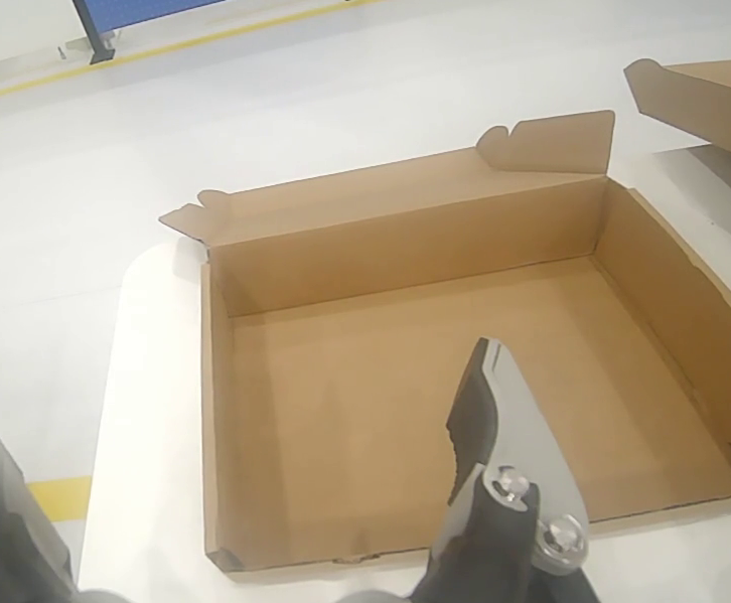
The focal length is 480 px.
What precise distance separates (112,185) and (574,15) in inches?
89.14

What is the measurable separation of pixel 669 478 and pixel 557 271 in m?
0.17

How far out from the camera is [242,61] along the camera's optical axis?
2.52 m

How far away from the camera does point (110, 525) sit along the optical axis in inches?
11.33

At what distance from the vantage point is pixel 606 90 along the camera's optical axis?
2067 millimetres

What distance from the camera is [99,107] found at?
2.35 m

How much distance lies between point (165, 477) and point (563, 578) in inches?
11.52

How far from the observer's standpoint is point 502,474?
0.295 ft

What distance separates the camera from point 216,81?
241.4 centimetres

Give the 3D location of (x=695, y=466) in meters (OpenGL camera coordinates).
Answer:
(0.192, -0.098, -0.324)

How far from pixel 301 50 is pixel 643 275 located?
2554 mm

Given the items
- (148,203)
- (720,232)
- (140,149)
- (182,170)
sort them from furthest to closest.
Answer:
(140,149) > (182,170) > (148,203) > (720,232)

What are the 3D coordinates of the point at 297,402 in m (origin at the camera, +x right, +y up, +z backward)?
(-0.049, -0.074, -0.354)

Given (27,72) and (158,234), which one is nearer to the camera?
(158,234)

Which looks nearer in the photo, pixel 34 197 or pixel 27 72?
pixel 34 197

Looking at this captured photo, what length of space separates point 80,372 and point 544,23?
2536 millimetres

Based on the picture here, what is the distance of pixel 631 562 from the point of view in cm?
29.3

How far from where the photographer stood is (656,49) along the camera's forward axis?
2251mm

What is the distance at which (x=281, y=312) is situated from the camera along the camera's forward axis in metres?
0.41

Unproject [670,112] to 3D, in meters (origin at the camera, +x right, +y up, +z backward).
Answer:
(0.288, 0.181, -0.536)

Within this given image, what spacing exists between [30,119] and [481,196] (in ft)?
9.47

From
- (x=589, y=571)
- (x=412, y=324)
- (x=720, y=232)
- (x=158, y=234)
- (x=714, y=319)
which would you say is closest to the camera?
(x=589, y=571)

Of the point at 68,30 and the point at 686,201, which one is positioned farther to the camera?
the point at 68,30
